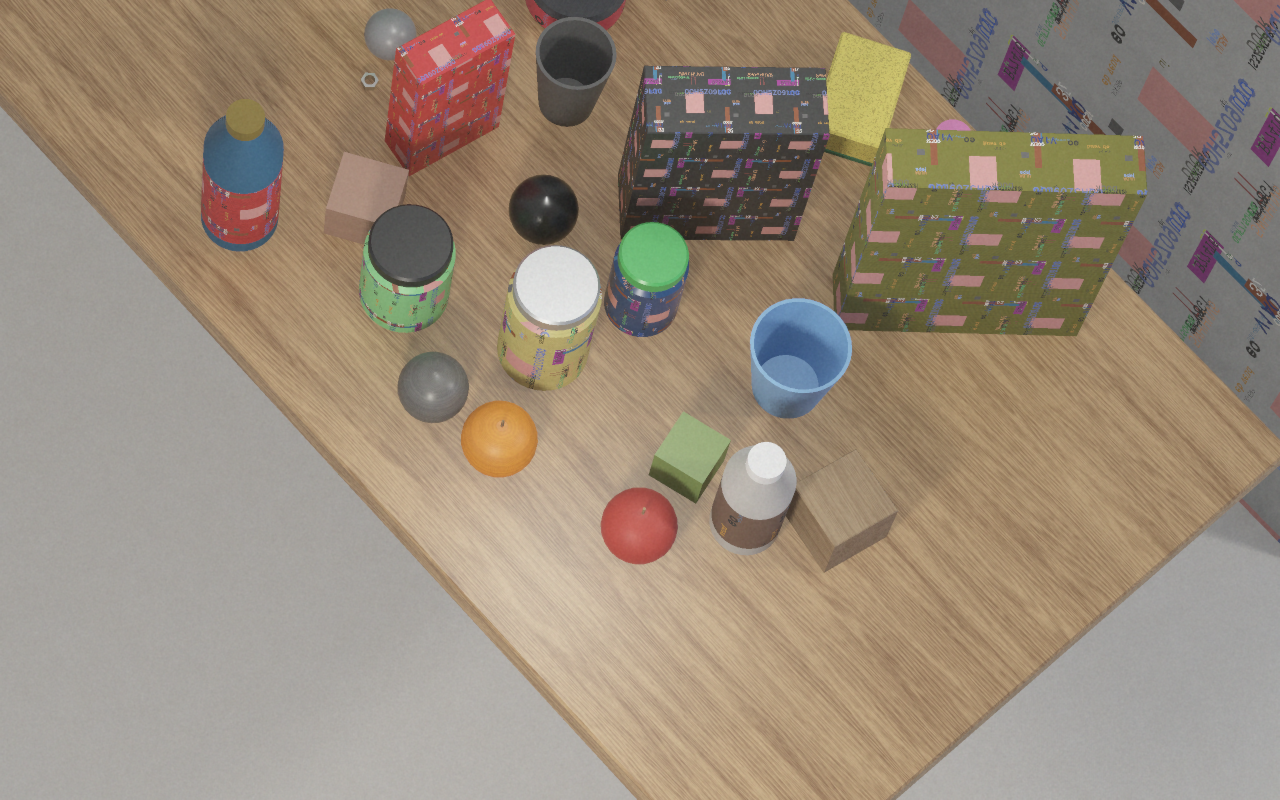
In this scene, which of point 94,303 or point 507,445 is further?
point 94,303

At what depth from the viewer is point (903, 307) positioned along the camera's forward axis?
362.5 cm

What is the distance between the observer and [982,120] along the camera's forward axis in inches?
168.41

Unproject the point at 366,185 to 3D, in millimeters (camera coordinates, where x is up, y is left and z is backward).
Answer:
(172, 219, -3617)

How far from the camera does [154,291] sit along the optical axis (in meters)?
4.328

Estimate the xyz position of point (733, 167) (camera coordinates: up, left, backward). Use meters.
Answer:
(0.183, -0.074, -3.555)

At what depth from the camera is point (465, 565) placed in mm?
3556

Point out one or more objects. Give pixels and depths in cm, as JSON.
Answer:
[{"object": "box", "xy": [724, 150], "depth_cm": 352.5}, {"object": "sponge", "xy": [862, 95], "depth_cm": 370.5}]

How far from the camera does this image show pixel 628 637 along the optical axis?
139.68 inches

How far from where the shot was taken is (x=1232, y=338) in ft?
13.646

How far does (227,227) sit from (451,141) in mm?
202

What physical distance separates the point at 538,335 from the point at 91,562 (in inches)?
33.55

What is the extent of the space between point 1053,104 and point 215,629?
3.004ft

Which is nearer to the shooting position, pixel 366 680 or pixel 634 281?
pixel 634 281

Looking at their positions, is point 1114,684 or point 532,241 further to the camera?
point 1114,684

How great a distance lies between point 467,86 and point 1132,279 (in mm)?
902

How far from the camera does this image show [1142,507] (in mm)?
3636

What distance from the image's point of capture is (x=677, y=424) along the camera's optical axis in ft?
11.720
